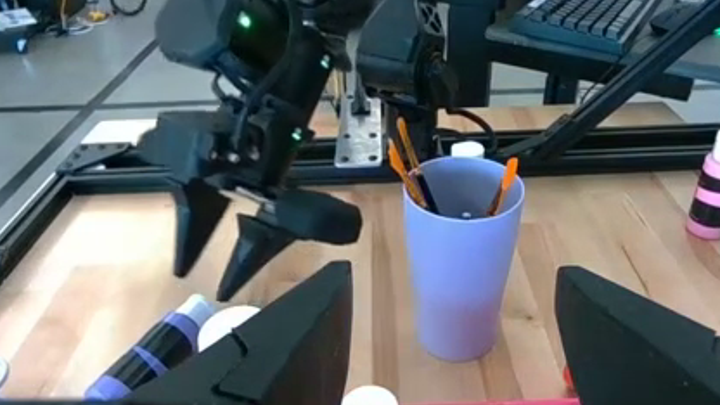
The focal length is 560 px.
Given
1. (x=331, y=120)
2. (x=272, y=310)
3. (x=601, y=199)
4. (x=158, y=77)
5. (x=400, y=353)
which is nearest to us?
(x=272, y=310)

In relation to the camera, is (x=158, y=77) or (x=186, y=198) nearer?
(x=186, y=198)

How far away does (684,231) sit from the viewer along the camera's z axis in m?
0.498

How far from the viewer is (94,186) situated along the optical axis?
0.610 metres

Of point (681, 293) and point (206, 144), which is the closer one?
point (206, 144)

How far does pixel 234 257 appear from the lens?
1.358 feet

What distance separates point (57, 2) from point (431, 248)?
4.232 m

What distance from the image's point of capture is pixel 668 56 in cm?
52.0

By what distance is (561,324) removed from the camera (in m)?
0.101

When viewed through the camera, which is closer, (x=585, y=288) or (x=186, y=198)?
(x=585, y=288)

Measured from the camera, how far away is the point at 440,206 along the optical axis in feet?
1.259

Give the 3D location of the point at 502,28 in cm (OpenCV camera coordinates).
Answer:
(21.4, -26.0, 81.7)

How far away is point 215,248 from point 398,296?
0.590 ft

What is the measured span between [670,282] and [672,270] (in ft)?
0.061

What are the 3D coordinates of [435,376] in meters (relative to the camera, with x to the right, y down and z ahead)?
(0.053, 0.120, 0.388)

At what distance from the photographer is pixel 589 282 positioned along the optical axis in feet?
0.304

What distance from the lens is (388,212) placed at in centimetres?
55.5

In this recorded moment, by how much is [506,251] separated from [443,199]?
0.059m

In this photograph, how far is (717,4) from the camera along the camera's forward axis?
492 millimetres

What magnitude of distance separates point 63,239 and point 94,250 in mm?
40

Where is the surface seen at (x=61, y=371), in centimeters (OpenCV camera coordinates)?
(-21.1, 12.0, 41.6)

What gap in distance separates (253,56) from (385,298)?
0.215 m

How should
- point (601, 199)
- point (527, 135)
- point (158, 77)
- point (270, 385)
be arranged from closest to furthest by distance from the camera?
point (270, 385)
point (601, 199)
point (527, 135)
point (158, 77)
